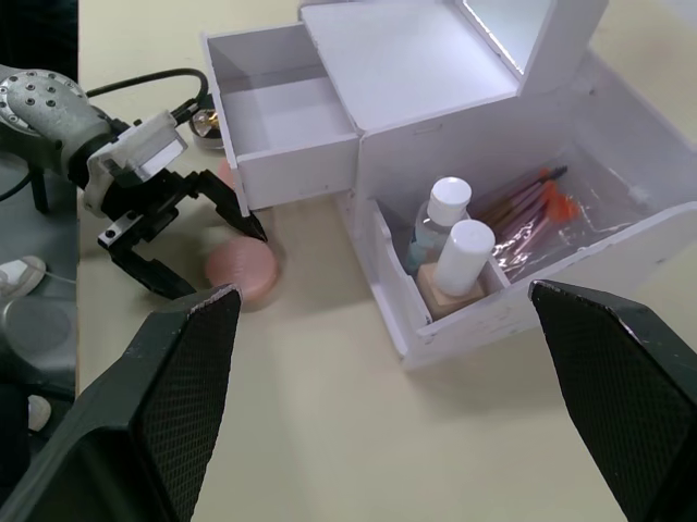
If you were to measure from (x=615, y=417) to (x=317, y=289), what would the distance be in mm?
273

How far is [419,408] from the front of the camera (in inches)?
11.38

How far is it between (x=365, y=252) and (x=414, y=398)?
112mm

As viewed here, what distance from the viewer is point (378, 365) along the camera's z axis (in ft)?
0.998

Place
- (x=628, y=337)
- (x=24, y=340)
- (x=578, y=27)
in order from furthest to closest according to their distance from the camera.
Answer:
(x=24, y=340) → (x=578, y=27) → (x=628, y=337)

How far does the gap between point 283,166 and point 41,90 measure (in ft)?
0.587

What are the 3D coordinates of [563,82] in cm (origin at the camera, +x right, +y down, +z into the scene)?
(13.9, -11.3, 27.6)

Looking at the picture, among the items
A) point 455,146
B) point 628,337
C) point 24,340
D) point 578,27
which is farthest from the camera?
point 24,340

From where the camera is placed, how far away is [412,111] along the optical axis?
276 millimetres

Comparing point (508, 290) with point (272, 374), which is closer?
point (508, 290)

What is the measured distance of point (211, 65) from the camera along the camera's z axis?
316mm

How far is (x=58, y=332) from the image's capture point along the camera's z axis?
48.3 cm

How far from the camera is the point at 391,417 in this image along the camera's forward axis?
28.5 cm

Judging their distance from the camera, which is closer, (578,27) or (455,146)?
(578,27)

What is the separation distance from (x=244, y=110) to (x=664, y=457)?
13.18 inches

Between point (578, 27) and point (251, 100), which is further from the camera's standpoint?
point (251, 100)

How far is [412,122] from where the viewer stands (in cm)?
26.4

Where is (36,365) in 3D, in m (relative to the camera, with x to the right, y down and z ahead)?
(-0.338, 0.118, 0.455)

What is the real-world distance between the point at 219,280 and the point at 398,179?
0.153m

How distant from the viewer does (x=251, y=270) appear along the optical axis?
33.1 cm

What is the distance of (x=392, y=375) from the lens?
301mm

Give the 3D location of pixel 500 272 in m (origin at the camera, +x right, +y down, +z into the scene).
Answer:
(0.090, 0.010, 0.257)

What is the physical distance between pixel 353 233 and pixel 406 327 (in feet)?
0.314
